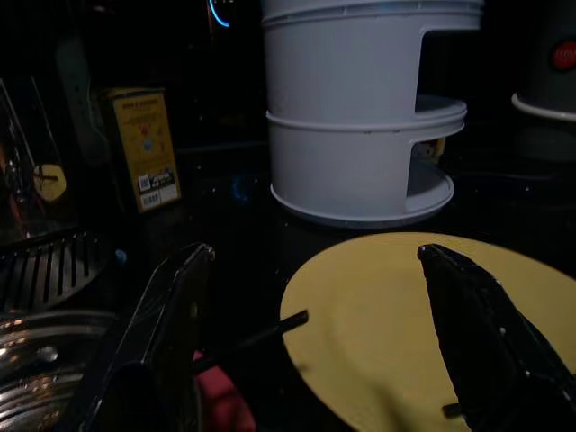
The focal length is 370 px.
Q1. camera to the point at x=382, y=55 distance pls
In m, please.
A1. 0.330 m

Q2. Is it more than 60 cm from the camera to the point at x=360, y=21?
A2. No

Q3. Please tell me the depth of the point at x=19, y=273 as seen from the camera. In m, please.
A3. 0.288 m

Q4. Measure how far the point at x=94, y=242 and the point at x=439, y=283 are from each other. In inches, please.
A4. 12.4 in

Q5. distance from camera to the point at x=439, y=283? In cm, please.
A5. 9.7 cm

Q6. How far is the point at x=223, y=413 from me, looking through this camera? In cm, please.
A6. 17.8 cm

